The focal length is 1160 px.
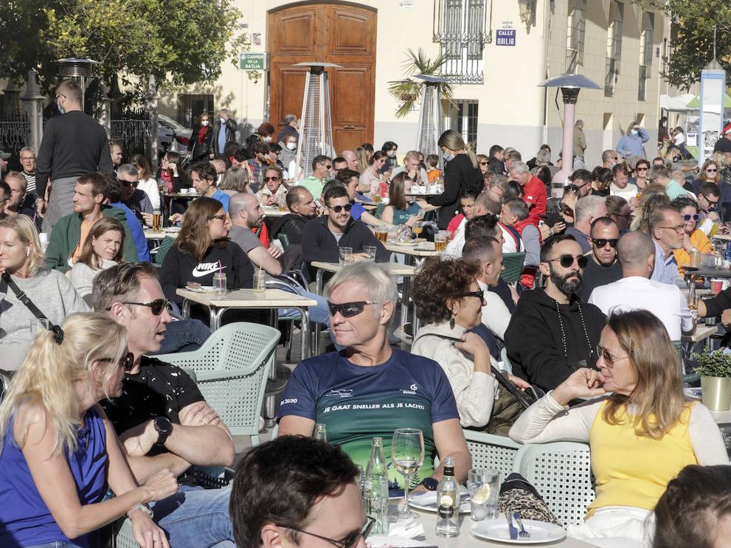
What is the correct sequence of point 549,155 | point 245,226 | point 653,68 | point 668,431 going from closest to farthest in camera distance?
point 668,431 → point 245,226 → point 549,155 → point 653,68

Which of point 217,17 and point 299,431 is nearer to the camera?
point 299,431

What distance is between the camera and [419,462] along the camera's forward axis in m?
3.87

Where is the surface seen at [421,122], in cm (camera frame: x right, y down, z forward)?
(106, -285, 2187)

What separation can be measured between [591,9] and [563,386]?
28.6 meters

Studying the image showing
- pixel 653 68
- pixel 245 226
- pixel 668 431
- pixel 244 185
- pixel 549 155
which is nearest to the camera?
pixel 668 431

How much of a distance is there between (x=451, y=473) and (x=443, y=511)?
0.16 m

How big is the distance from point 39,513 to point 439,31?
83.4ft

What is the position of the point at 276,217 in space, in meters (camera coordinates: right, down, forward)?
(-0.99, -0.62, 12.93)

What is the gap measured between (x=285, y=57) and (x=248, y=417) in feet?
78.6

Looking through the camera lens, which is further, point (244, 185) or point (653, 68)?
point (653, 68)

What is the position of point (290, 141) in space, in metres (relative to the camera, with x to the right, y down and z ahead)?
(-1.38, -2.45, 21.52)

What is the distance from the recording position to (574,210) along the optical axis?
11538 mm

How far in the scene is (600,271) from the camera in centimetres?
804

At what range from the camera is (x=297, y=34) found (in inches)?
1137

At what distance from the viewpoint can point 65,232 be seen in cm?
838

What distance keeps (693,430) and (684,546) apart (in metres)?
1.68

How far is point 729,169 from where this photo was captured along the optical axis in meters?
21.0

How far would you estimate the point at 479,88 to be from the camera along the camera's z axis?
27.7m

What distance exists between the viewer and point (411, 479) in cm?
430

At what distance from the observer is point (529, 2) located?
2695 cm

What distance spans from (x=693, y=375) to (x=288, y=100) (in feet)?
78.9

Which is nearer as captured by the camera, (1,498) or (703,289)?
(1,498)
